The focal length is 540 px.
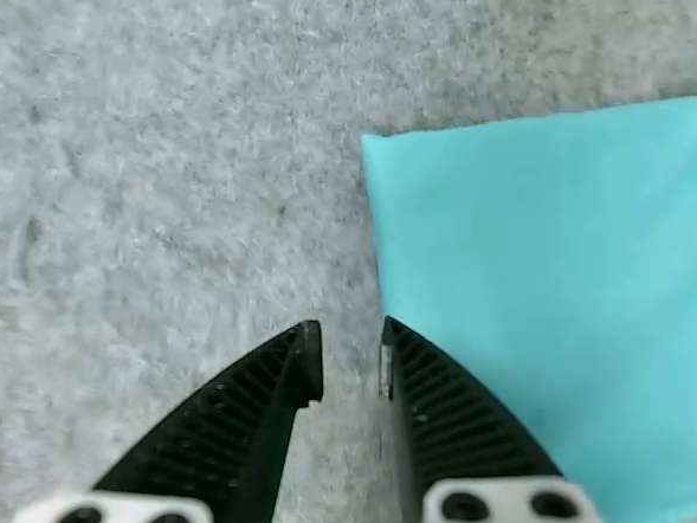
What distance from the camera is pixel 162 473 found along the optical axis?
8.2 cm

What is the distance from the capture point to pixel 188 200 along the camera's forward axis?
0.175 meters

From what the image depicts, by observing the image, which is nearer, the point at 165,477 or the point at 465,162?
the point at 165,477

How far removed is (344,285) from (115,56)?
0.105 meters

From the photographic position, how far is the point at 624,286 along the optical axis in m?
0.191

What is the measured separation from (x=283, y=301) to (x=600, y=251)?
112mm

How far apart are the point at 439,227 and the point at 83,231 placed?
11.6 centimetres

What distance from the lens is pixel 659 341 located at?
190mm

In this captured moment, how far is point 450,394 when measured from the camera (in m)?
0.103

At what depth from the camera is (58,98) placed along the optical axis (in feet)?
0.554

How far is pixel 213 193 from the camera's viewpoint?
0.578ft

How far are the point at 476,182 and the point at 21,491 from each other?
0.591 ft

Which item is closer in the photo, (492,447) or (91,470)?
(492,447)

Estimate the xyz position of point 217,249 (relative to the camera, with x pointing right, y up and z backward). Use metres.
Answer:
(-0.043, 0.004, -0.177)

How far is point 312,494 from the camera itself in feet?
0.611

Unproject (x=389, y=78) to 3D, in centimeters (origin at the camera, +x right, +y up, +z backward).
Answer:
(1.4, 6.2, -18.1)

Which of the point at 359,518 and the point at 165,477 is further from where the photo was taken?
the point at 359,518

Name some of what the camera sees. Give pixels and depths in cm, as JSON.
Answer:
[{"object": "teal shirt", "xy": [569, 292], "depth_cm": 18.8}]
